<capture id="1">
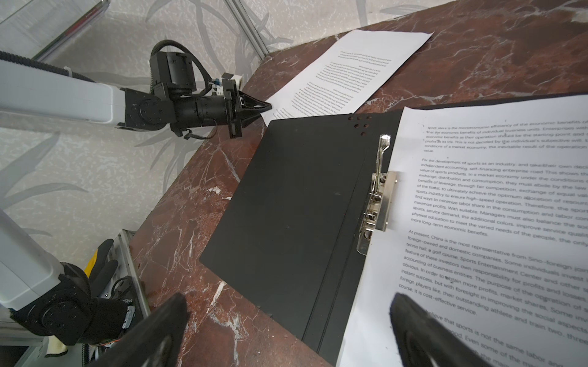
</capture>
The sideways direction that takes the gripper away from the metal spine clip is left.
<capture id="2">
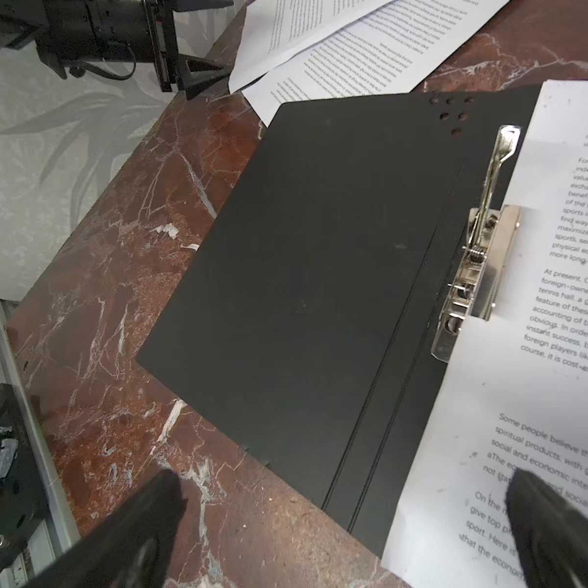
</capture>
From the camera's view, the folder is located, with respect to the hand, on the right.
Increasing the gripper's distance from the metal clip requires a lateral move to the left.
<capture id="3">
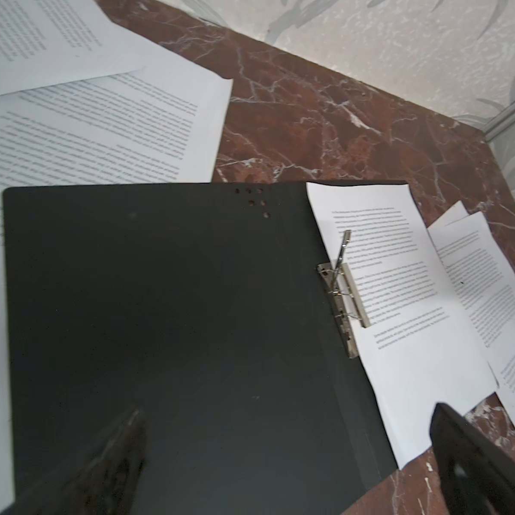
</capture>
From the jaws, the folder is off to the left as seen in the photo.
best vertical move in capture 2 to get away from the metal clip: down
